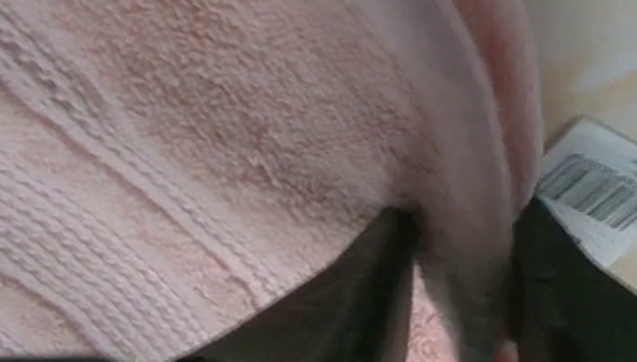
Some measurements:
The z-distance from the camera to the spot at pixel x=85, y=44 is 11.9 centimetres.
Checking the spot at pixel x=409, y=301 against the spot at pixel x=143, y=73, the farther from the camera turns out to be the spot at pixel x=409, y=301.
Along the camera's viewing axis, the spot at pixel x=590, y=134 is 12.9 centimetres out.
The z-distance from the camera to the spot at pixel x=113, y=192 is 14.4 centimetres.
